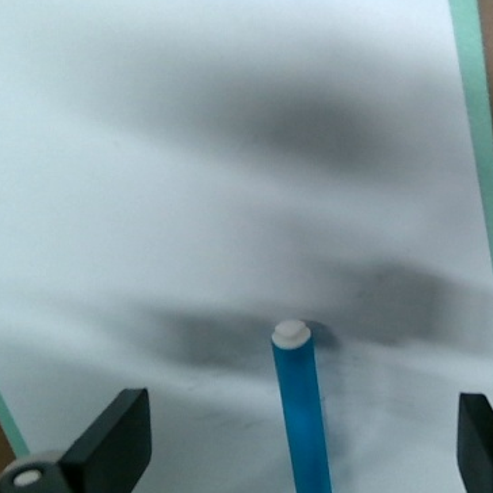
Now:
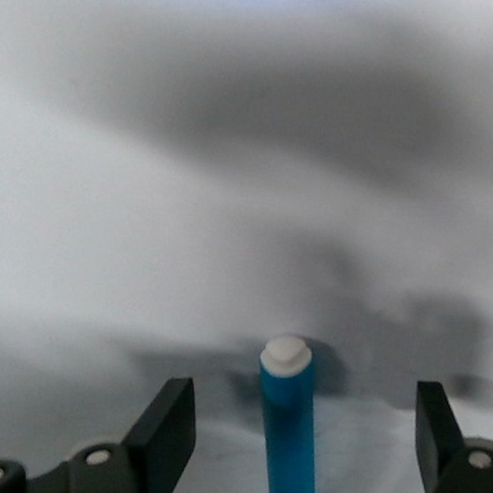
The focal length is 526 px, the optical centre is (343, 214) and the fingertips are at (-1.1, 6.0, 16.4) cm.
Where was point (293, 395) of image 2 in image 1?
[299, 360]
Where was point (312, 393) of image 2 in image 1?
[314, 359]
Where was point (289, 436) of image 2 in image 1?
[299, 398]
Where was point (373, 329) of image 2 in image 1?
[355, 300]
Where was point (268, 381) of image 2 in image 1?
[278, 351]
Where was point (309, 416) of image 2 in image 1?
[314, 377]
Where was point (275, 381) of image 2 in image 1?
[283, 351]
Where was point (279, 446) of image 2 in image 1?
[292, 408]
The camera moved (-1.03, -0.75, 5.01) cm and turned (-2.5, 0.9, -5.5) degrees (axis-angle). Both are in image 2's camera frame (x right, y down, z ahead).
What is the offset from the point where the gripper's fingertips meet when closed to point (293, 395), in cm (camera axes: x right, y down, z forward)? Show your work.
In image 1: (299, 360)
Lens distortion: small
Without the rotation = (299, 360) rotated by (2.5, -0.9, 5.5) degrees = (279, 331)
Shift in y = 331 - 395 = -64 px
Pixels from centre = 331 - 214 = 117 px
Depth = (focal length · move down - pixels from centre · move ahead) / shift = (526 · (-0.75) - 117 · 5.01) / (-64) = (-394.5 - 586.17) / (-64) = -980.67 / (-64) = 15.3 cm
Right of the camera = (x - centre x) · depth / focal length = (293 - 343) · 15.3 / 526 = -1.5 cm
Down from the camera = (y - centre y) · depth / focal length = (395 - 214) · 15.3 / 526 = 5.3 cm
Offset = (right, down, depth) - fingertips = (-1.5, 5.3, 15.3) - (-1.1, 6.0, 16.4) = (-0.4, -0.7, -1.1) cm
Would closing now pinch that exact spot? yes
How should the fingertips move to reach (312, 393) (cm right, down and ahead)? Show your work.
In image 1: (314, 359)
Lens distortion: small
Without the rotation = (314, 359) rotated by (2.5, -0.9, 5.5) degrees = (294, 331)
Shift in y = 331 - 393 = -62 px
Pixels from centre = 331 - 214 = 117 px
Depth = (focal length · move down - pixels from centre · move ahead) / shift = (526 · (-0.75) - 117 · 5.01) / (-62) = (-394.5 - 586.17) / (-62) = -980.67 / (-62) = 15.8 cm
Right of the camera = (x - centre x) · depth / focal length = (312 - 343) · 15.8 / 526 = -0.9 cm
Down from the camera = (y - centre y) · depth / focal length = (393 - 214) · 15.8 / 526 = 5.4 cm
Offset = (right, down, depth) - fingertips = (-0.9, 5.4, 15.8) - (-1.1, 6.0, 16.4) = (0.2, -0.6, -0.6) cm
Would closing now pinch that exact spot? yes
